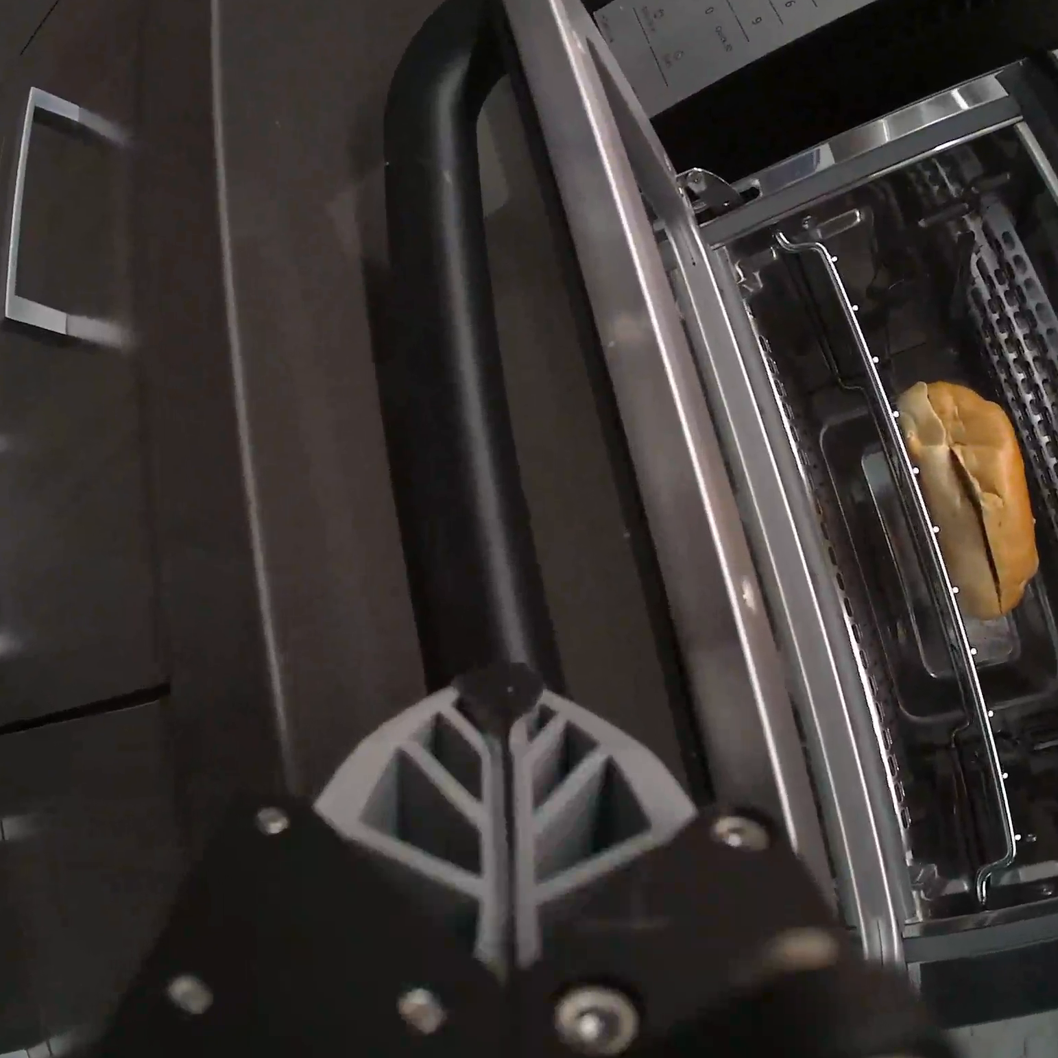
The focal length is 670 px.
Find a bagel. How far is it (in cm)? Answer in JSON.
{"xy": [973, 496], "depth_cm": 25.9}
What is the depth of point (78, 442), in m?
0.186
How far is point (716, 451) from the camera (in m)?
0.142
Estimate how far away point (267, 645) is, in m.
0.128
